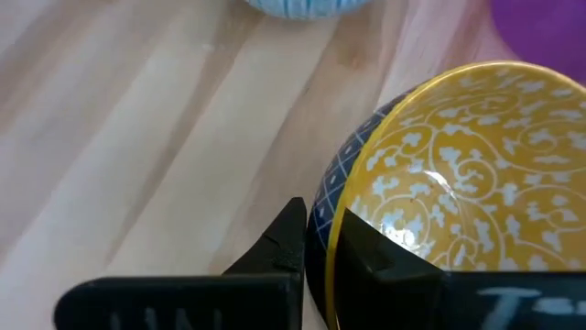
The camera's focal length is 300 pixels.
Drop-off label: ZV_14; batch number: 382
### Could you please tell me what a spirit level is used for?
A spirit level is used to check whether a surface is perfectly horizontal or vertical.

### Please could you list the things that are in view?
I can see a patterned bowl, a black gripper, a wooden surface, a light blue item and a purple item.

### Which is nearer in depth, point (x=380, y=274) or point (x=284, y=72)? Answer in a sentence.
Point (x=380, y=274) is nearer the lens.

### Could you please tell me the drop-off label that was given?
The drop-off label is ZV_14.

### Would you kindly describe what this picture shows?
A black gripper is at the rim of a bowl with a patterned gold interior, above a light wooden surface with other coloured items partly in view.

### How far back from the lens is the patterned gold bowl at (x=458, y=174)? A rough figure will do. Answer in a sentence.
I'd say 126 mm.

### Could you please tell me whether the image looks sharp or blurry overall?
Rather soft and blurry.

